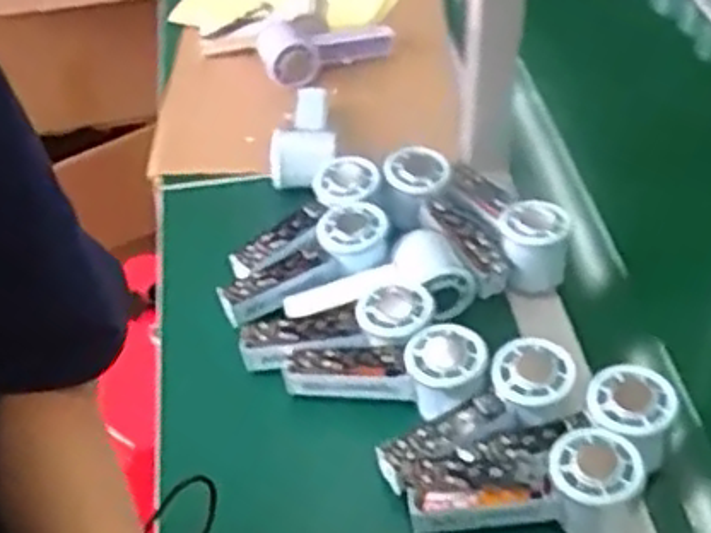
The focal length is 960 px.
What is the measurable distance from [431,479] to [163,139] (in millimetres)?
554

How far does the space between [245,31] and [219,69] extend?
0.05 m

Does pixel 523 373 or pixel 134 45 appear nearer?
pixel 523 373

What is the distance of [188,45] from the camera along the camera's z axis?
1073mm

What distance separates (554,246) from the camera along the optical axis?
77.3 cm

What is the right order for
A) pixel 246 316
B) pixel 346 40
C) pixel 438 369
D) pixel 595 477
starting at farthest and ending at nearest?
pixel 346 40
pixel 246 316
pixel 438 369
pixel 595 477

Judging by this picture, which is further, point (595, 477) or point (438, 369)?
point (438, 369)

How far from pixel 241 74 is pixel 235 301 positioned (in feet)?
1.18

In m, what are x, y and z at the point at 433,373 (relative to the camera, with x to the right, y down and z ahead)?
(0.055, 0.076, 0.683)

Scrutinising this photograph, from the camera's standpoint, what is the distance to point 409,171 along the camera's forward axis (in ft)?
2.74

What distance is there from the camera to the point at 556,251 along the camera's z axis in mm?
779

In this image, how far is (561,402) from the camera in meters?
0.66

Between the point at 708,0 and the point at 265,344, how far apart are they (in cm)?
70.6

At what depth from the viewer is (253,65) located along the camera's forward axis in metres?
1.04

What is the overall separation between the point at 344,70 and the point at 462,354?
0.45 m

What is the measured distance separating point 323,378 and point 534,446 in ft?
0.53

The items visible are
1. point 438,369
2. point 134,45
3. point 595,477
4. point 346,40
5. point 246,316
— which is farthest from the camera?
point 134,45

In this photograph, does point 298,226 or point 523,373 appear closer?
point 523,373

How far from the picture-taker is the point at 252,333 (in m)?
0.75

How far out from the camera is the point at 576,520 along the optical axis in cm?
63.0

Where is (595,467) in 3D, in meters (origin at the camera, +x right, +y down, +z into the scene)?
(0.154, 0.129, 0.622)

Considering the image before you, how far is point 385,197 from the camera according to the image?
2.742 ft

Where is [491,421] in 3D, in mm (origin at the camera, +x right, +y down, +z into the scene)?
(94, 108, 671)
